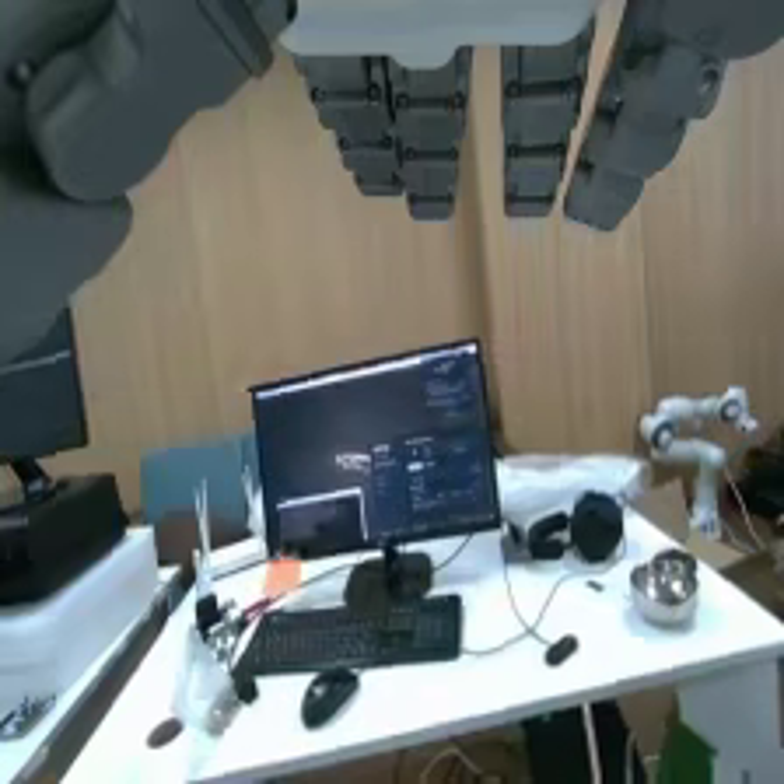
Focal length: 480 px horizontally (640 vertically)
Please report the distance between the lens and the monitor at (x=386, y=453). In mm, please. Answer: Its depth is about 1111 millimetres.
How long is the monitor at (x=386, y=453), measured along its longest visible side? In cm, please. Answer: Around 53.9 centimetres, longest side.
